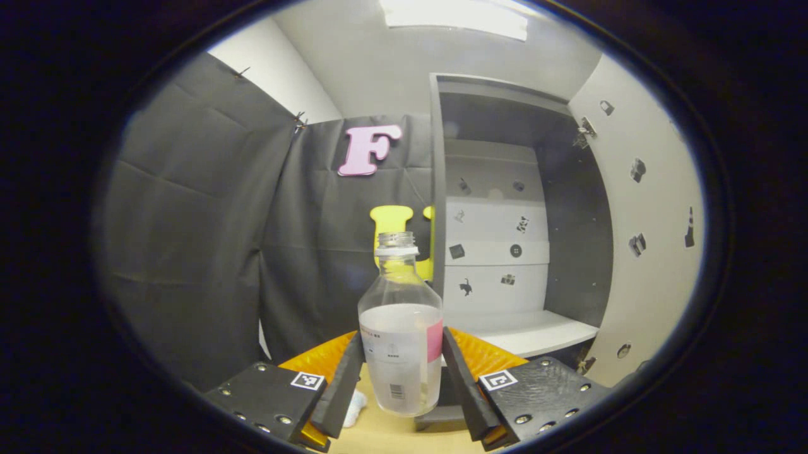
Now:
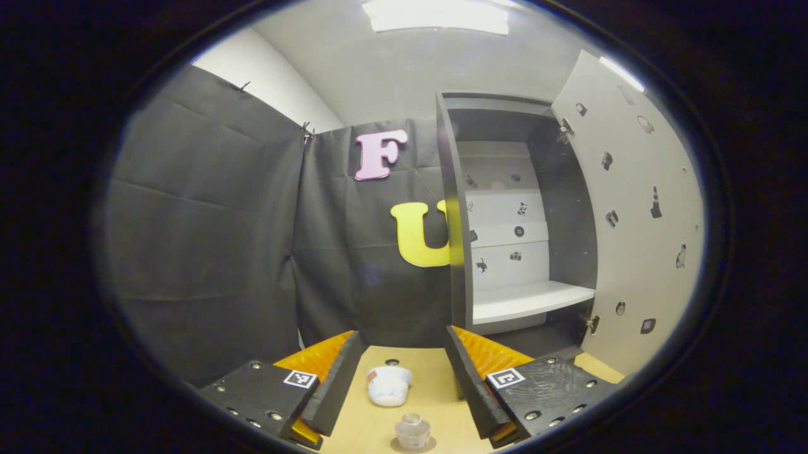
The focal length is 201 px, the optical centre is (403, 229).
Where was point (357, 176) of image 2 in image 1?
[340, 171]
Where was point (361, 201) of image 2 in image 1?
[340, 199]
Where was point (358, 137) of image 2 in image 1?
[349, 130]
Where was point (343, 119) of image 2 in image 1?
[344, 113]
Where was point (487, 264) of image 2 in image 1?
[472, 286]
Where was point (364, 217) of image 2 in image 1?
[340, 216]
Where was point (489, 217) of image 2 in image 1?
[481, 230]
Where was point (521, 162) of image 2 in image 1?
[526, 169]
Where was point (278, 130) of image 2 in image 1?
[268, 117]
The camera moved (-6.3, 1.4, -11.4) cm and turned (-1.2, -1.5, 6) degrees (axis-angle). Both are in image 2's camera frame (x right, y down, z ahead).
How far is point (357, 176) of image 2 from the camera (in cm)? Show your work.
In image 1: (340, 171)
Lens distortion: too large to triangulate
Depth ≈ 98.7 cm
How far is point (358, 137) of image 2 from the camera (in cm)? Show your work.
In image 1: (349, 130)
Lens distortion: too large to triangulate
Depth ≈ 104.5 cm
